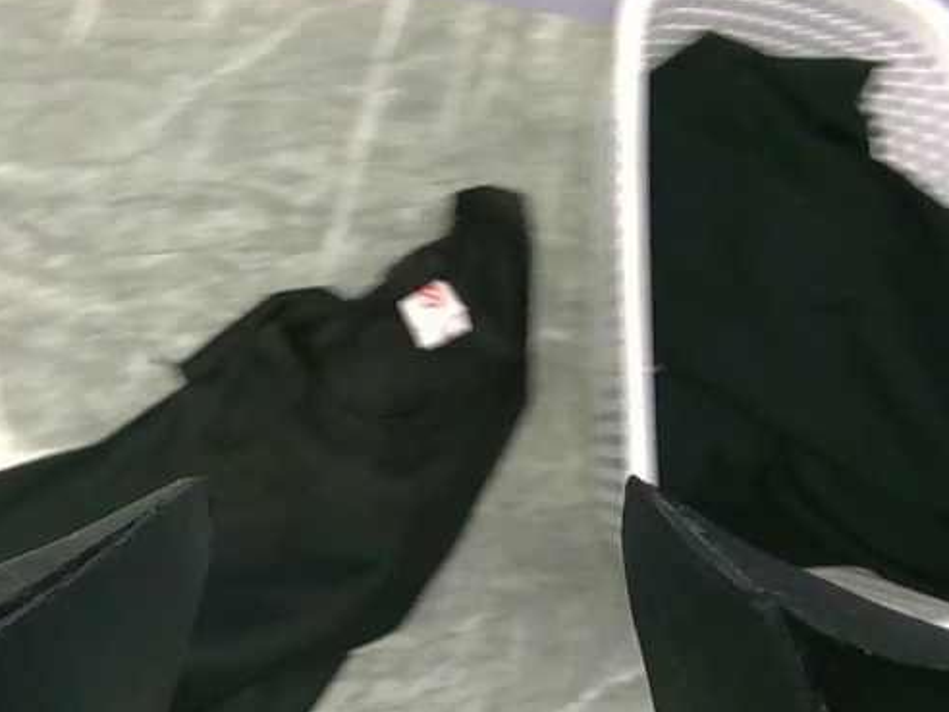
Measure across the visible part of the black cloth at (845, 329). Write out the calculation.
Real span ≈ 29.3 cm
Edges: (845, 60), (845, 564)
Span in pixels = 564 - 60 = 504 px
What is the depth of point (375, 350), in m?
0.351
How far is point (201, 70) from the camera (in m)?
0.385
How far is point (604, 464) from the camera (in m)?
0.388
